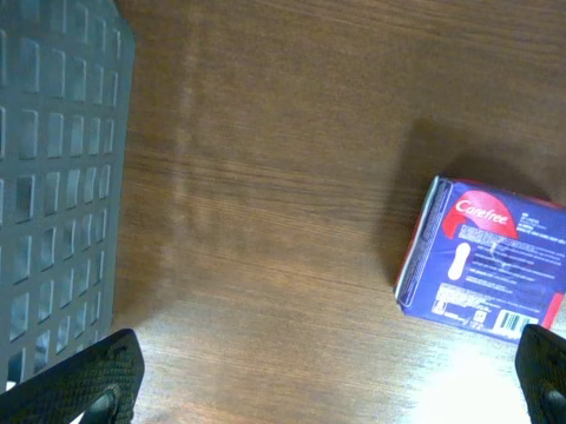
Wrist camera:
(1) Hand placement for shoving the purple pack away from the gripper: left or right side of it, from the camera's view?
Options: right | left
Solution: left
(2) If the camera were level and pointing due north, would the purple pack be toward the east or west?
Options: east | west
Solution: east
